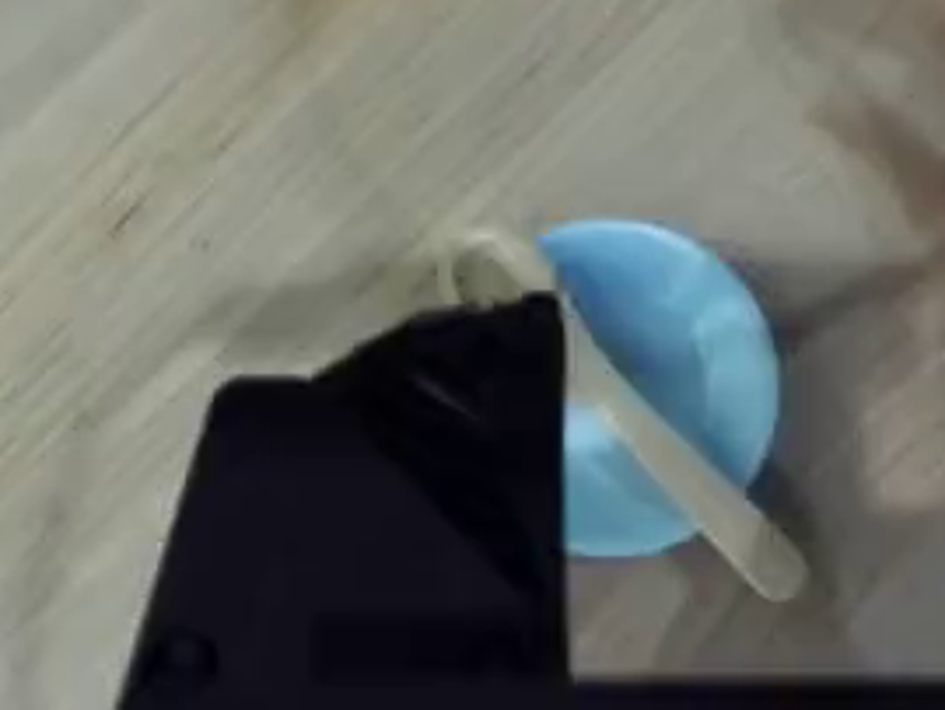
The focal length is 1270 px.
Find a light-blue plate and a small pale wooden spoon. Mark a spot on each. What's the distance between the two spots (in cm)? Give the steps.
Light-blue plate: at (659, 295), depth: about 30.6 cm
Small pale wooden spoon: at (495, 271), depth: about 29.6 cm
Offset in the image plane: about 3.9 cm
Depth offset = 30.6 - 29.6 = 1.0 cm
Total distance = sqrt(offset in the image plane^2 + depth offset^2) = sqrt(3.9^2 + 1.0^2) = 4.0 cm
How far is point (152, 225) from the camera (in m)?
0.314
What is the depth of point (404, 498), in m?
0.132
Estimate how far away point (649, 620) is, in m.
0.301
